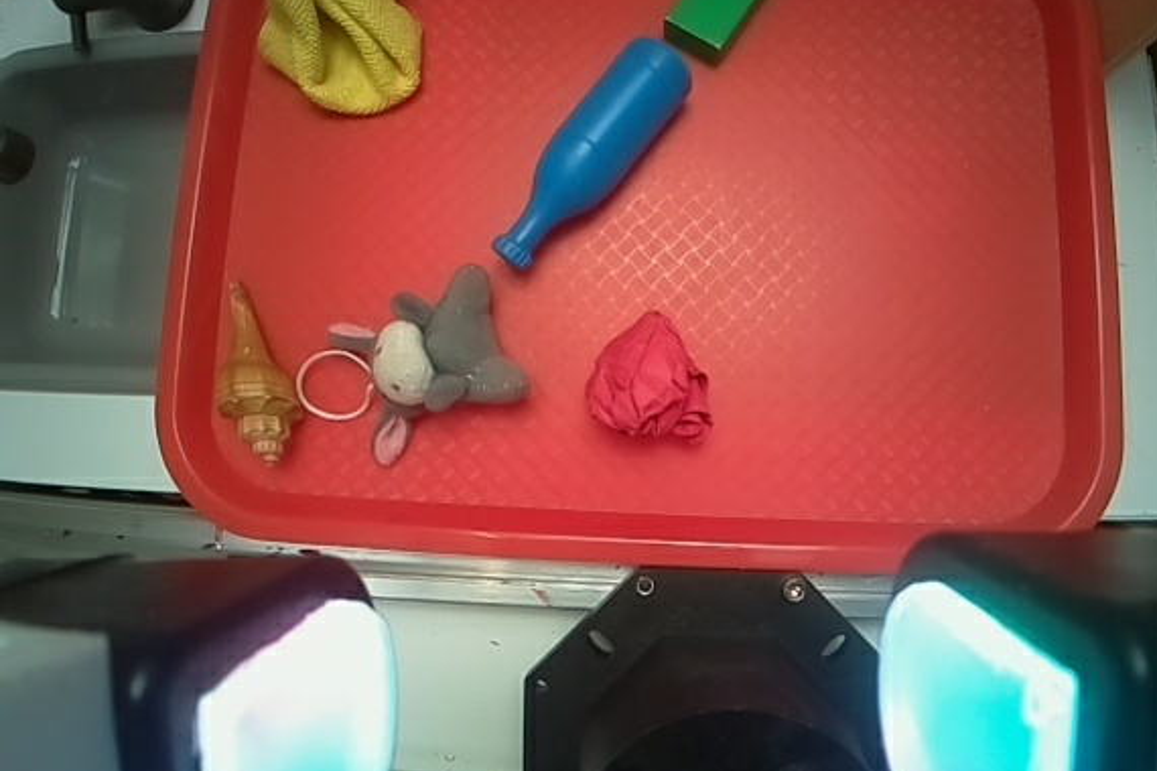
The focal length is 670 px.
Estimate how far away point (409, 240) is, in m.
0.301
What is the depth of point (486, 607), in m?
0.287
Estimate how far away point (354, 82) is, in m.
0.302
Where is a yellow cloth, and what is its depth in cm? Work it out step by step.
Pixel: (339, 7)
Edges: (265, 19), (397, 2)
Size in the image = sqrt((397 - 265)^2 + (19 - 2)^2) = 133 px
True size: about 5.9 cm
Depth = focal length * true size / size in the image = 670 * 5.9 / 133 = 29.7 cm
